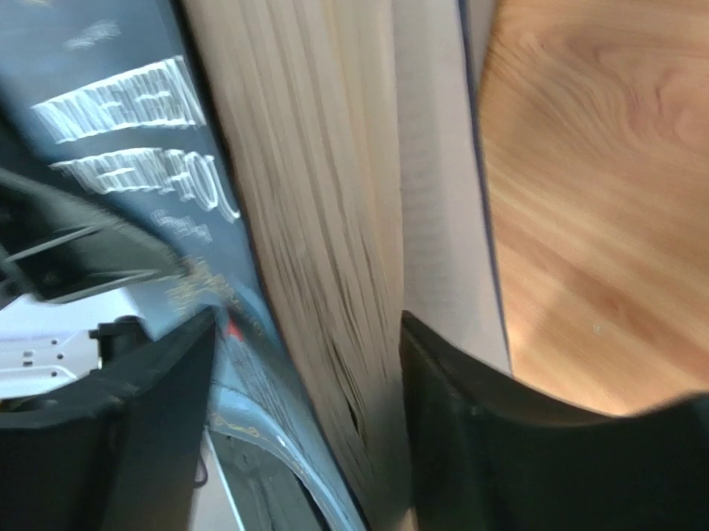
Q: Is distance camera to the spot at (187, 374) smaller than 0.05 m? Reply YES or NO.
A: NO
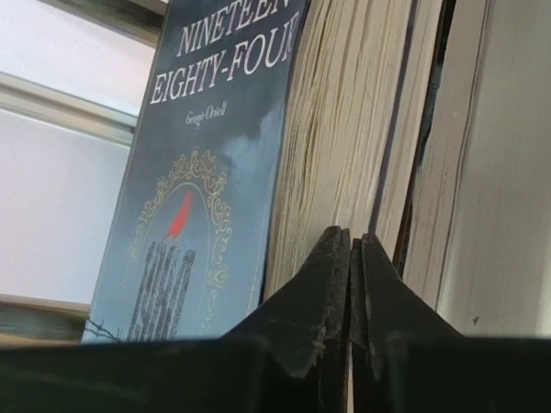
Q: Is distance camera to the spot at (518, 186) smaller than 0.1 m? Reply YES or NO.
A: NO
